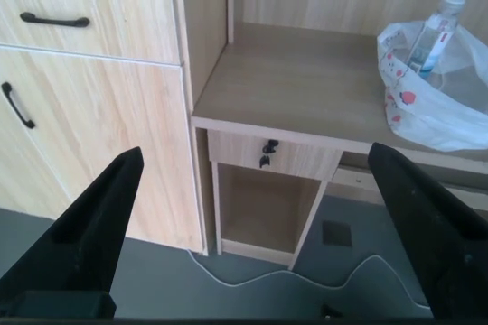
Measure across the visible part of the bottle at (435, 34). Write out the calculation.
Actual span ≈ 5.6 cm
Edge pixels: (422, 27), (448, 41)
Span in pixels = √((448 - 422)² + (41 - 27)²) = 30 px
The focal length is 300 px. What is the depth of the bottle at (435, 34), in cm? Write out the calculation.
Depth = focal length × actual span / span in pixels = 300 × 5.6 / 30 = 56.0 cm
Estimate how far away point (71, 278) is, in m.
0.075
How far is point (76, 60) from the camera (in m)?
0.561
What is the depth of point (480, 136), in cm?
52.0
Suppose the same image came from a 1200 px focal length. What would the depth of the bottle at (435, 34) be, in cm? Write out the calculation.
Depth = focal length × actual span / span in pixels = 1200 × 5.6 / 30 = 224.0 cm
